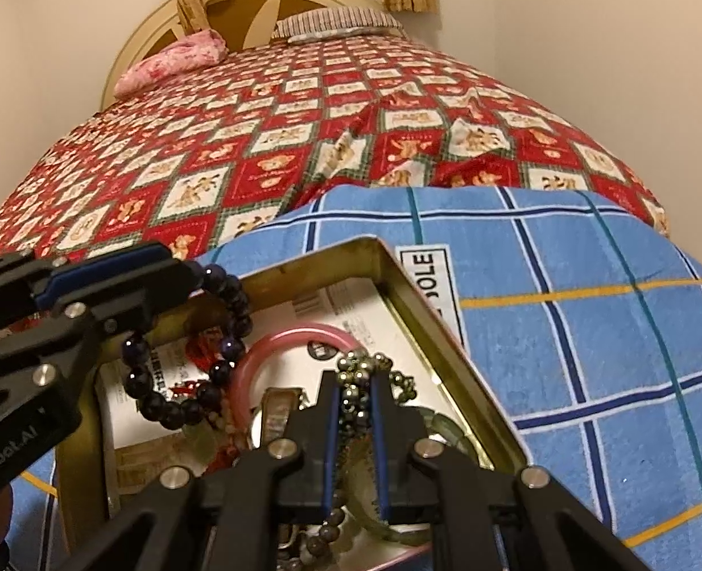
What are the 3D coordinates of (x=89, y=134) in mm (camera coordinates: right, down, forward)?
(-966, -567, 931)

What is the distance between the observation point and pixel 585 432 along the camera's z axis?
0.450ft

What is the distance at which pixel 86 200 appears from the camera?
1.456ft

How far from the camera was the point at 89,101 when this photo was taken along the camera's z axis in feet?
5.11

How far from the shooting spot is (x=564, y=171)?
321mm

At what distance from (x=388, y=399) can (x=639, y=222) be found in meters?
0.28

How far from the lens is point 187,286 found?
0.12 meters

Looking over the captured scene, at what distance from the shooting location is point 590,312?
18.1 cm

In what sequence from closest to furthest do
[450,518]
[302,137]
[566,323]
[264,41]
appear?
1. [450,518]
2. [566,323]
3. [302,137]
4. [264,41]

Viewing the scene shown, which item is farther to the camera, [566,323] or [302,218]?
[302,218]

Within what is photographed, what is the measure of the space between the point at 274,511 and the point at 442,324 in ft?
0.34

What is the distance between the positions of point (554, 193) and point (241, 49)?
6.645 ft

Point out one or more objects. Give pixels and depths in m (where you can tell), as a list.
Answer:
- gold bead necklace (360,367)
- bracelet (228,339)
- red patterned quilt (303,132): 0.422 m
- blue checked cloth (616,337): 0.166 m
- pink bangle (297,332)
- tin (417,299): 0.163 m

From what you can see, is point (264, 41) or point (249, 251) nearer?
point (249, 251)

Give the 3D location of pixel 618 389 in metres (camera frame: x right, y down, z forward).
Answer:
(0.150, 0.057, 0.146)

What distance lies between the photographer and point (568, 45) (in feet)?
3.54

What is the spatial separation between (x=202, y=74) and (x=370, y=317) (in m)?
1.54

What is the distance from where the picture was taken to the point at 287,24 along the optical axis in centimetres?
132.7
